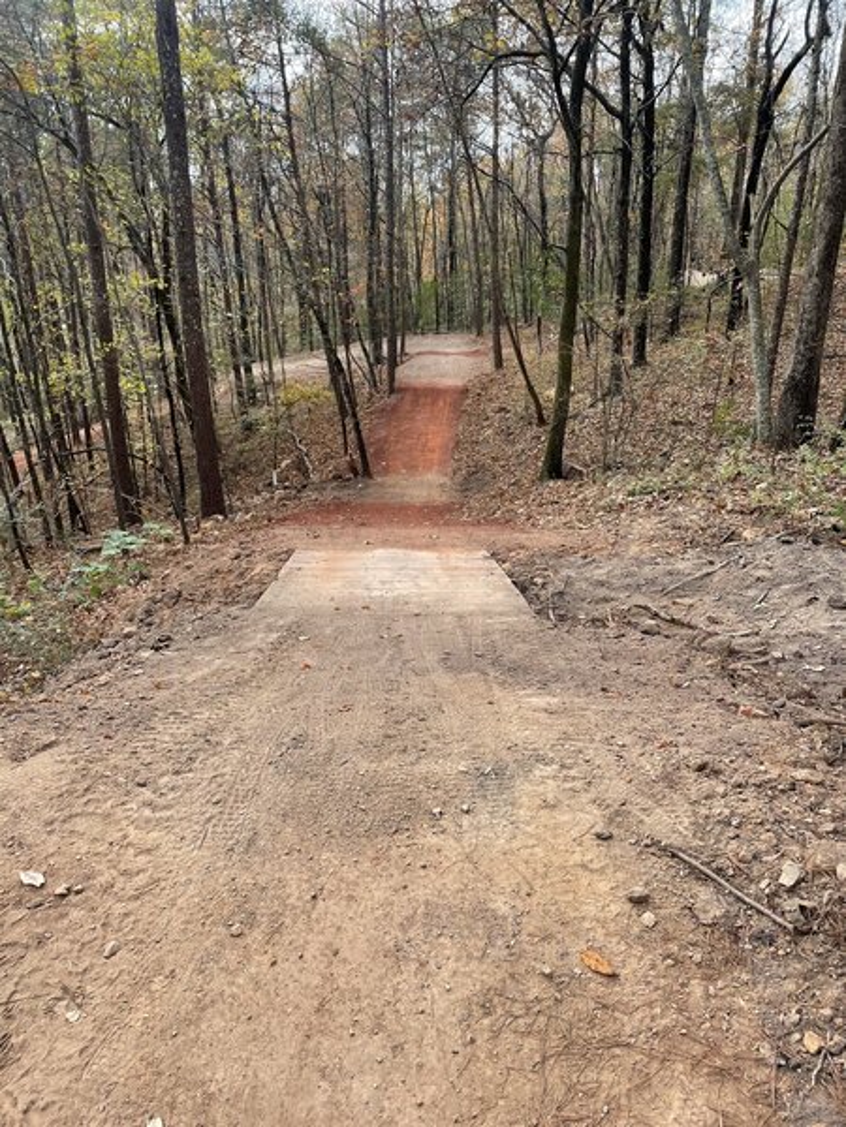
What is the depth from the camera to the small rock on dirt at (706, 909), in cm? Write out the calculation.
Edge pixels: (691, 909), (726, 909)
Actual size across the view ≈ 13.8 cm
Size in the image = 726 - 691 = 35 px
Focal length ≈ 710 px
Depth = focal length · actual size / size in the image = 710 · 13.8 / 35 = 279.9 cm
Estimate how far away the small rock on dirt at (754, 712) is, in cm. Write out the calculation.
Edge pixels: (737, 708), (772, 716)
Actual size across the view ≈ 20.8 cm
Size in the image = √((772 - 737)² + (716 - 708)²) = 36 px
Depth = focal length · actual size / size in the image = 710 · 20.8 / 36 = 410.2 cm
